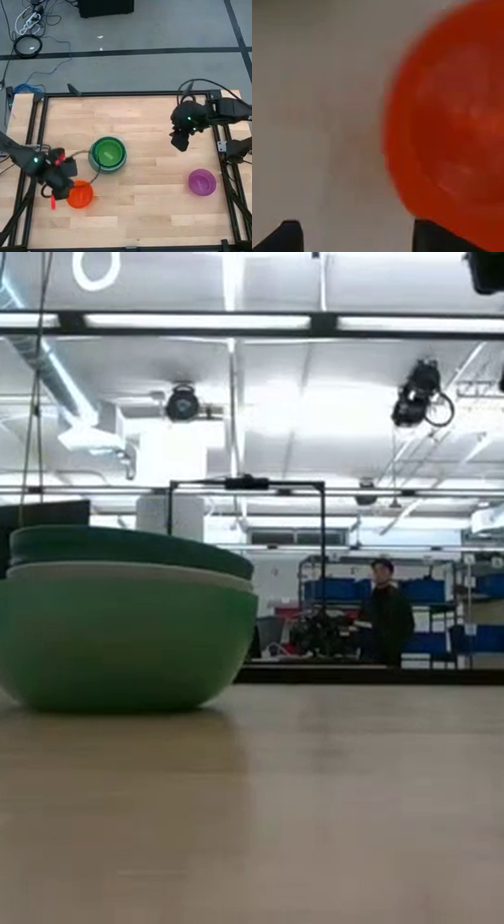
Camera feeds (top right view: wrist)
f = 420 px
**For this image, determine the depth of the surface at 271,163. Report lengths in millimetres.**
235 millimetres.

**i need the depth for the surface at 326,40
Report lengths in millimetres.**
231 millimetres.

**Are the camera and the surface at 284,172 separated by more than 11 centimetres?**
Yes.

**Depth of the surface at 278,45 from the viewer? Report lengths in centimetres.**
23.2 centimetres.

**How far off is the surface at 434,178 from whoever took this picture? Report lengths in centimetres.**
23.2 centimetres.

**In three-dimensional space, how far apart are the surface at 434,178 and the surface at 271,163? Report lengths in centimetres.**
9.2 centimetres.

